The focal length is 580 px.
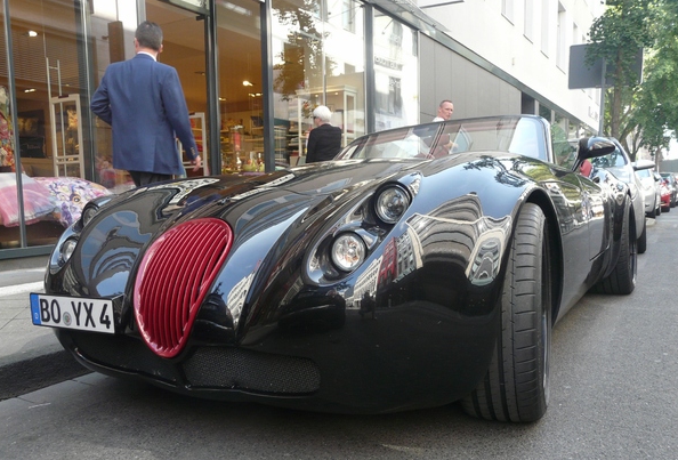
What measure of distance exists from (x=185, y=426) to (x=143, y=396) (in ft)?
1.31

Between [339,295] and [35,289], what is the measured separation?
11.7 feet

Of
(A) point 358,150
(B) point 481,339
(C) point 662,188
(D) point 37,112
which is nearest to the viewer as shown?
(B) point 481,339

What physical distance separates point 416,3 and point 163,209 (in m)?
10.9

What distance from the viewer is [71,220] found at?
614 cm

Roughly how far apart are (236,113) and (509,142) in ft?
25.8

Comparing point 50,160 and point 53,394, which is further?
point 50,160

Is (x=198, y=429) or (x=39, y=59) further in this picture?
(x=39, y=59)

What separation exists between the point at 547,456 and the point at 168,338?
47.8 inches

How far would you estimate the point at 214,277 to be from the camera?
1.77 metres

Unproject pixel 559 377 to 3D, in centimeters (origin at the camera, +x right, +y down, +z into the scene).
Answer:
(96, 64, 252)

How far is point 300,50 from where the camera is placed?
9.56 metres

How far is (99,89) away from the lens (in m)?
3.87

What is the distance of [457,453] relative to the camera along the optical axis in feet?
5.91

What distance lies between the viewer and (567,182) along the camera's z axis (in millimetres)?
2705

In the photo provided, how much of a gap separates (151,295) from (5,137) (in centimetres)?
496

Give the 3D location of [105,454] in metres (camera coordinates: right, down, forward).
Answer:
(-0.75, 0.72, 1.89)

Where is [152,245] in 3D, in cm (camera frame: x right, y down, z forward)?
(-64, 5, 201)

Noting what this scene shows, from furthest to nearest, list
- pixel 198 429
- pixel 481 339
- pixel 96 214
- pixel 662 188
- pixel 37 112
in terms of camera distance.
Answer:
pixel 662 188
pixel 37 112
pixel 96 214
pixel 198 429
pixel 481 339

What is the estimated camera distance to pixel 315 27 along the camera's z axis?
9.80 metres

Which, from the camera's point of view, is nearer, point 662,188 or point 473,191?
point 473,191

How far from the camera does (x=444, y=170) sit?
1.96 meters

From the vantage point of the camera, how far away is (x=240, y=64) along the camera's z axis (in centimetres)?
997
